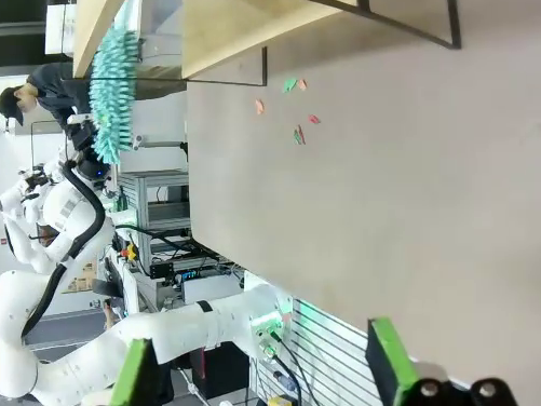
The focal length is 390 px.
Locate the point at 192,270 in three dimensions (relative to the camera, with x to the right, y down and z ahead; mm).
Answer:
(-513, 446, 2509)

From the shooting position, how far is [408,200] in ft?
1.490

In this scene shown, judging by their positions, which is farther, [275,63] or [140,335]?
[140,335]

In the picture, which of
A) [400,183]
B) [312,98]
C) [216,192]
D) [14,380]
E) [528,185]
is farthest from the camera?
[216,192]

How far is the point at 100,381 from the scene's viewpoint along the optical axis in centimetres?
73.4

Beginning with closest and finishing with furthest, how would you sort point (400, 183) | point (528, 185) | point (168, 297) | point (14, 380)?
point (528, 185) → point (400, 183) → point (14, 380) → point (168, 297)

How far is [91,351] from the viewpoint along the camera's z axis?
2.511ft

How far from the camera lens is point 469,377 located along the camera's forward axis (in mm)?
381

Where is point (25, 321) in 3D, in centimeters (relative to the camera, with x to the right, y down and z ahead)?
(-55.7, 26.7, 73.4)

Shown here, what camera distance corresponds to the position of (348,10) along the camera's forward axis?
0.281 metres

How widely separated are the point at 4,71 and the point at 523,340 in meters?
6.280

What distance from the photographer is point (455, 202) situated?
39.8 centimetres

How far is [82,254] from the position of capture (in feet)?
2.897

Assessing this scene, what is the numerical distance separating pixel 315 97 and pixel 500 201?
0.326 m

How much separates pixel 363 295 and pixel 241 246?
0.361 metres

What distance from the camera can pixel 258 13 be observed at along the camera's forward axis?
401 mm

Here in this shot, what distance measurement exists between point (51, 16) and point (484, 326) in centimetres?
534.1

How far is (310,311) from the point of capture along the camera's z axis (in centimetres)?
87.4

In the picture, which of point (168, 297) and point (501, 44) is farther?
point (168, 297)

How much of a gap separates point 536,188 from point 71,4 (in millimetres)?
5278

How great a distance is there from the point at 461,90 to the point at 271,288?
74.3 cm

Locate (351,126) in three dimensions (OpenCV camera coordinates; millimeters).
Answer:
(113, -106, 527)

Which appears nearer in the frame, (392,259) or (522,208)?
(522,208)
